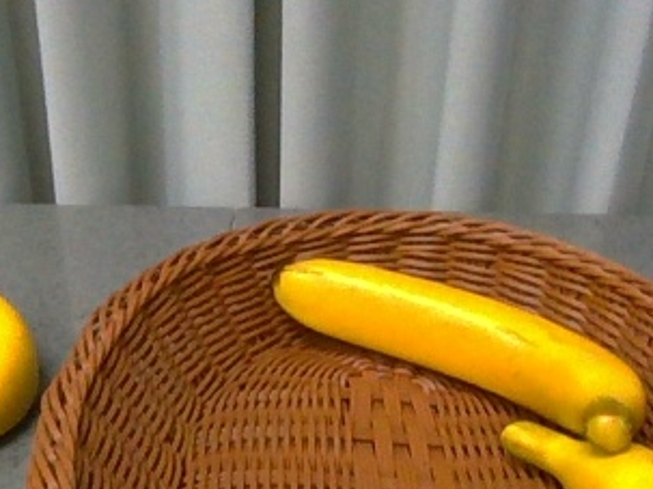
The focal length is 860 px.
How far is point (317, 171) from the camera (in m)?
0.643
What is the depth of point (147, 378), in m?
0.347
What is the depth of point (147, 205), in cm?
64.1
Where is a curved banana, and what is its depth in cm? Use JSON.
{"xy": [468, 337], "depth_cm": 37.5}
